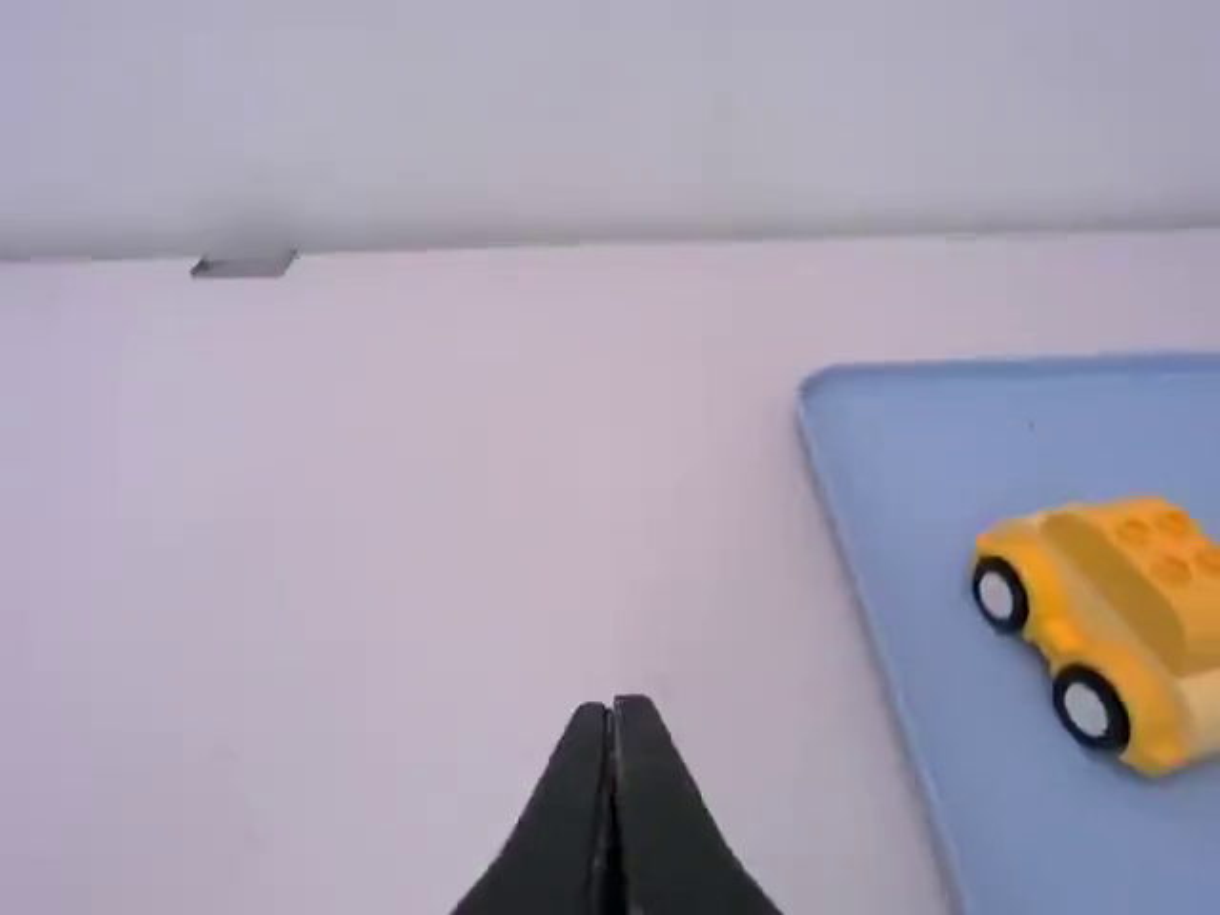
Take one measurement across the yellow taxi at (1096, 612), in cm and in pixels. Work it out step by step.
Actual size ≈ 8.1 cm
Edges: (1096, 504), (1096, 748)
Apparent size = 748 - 504 = 244 px
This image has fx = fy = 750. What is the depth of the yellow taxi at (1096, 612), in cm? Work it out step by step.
Distance from the camera = focal length * actual size / apparent size = 750 * 8.1 / 244 = 24.9 cm
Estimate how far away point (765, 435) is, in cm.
37.7
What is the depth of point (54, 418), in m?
0.40
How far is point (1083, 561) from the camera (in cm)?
25.5
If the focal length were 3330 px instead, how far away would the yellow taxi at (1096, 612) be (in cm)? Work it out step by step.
Distance from the camera = focal length * actual size / apparent size = 3330 * 8.1 / 244 = 110.5 cm
